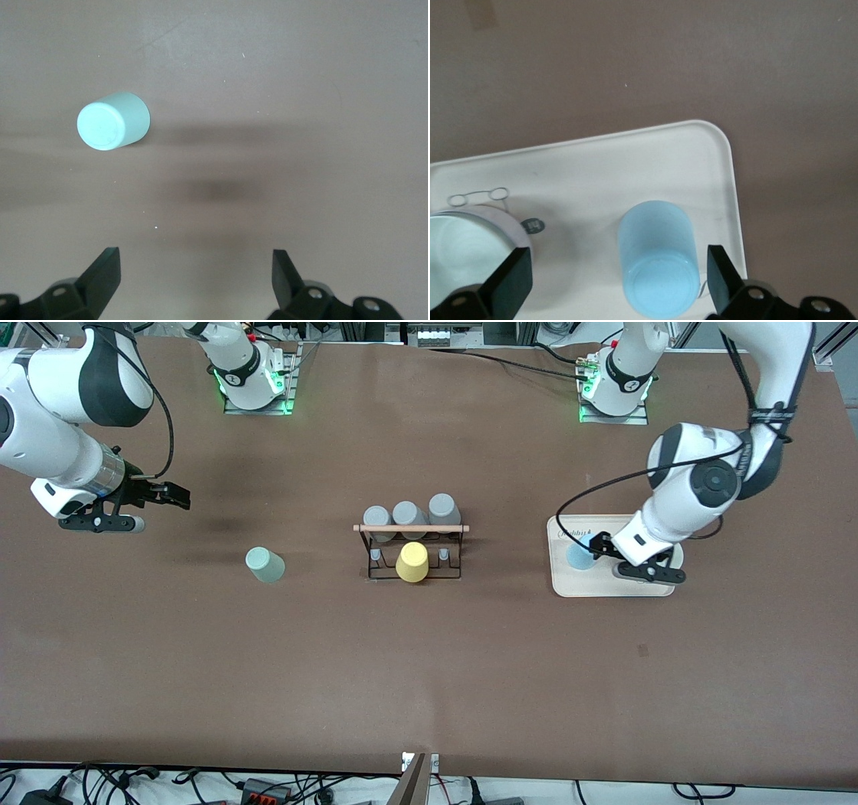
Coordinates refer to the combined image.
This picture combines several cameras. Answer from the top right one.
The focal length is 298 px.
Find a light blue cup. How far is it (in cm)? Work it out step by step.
Pixel: (657, 266)
Opposite edges: (620, 264), (696, 255)
Apparent span = √((696 - 620)² + (264 - 255)²) = 77 px
True span ≈ 5.9 cm
Distance from the camera = focal length · true span / apparent span = 298 · 5.9 / 77 = 22.8 cm
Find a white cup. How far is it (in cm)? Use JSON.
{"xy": [438, 259], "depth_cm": 27.5}
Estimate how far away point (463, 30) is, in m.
0.269
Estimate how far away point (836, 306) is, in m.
0.094
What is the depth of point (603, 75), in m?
0.276
